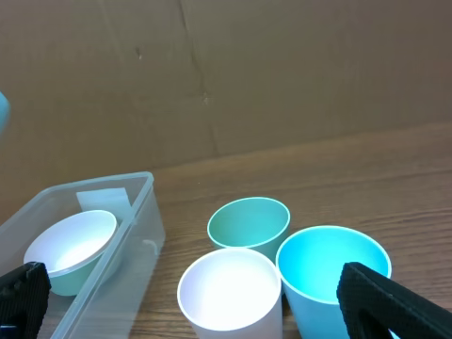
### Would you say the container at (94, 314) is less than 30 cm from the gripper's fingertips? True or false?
True.

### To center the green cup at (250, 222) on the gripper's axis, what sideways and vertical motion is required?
Right 6.3 cm, down 11.7 cm.

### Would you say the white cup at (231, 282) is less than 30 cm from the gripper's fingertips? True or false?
True.

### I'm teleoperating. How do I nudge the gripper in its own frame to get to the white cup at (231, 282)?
Right 3.2 cm, down 10.9 cm, forward 10.7 cm.

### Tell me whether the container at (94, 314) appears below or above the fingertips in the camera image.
Below.

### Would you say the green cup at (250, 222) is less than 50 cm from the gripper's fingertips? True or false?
True.

